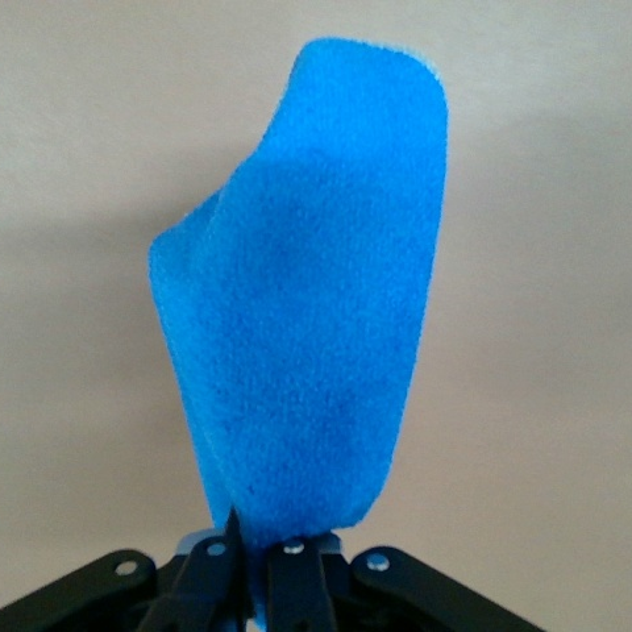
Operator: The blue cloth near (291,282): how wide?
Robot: 0.068 m.
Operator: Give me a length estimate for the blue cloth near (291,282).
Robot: 0.121 m.
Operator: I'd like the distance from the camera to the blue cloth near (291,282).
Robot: 0.115 m.
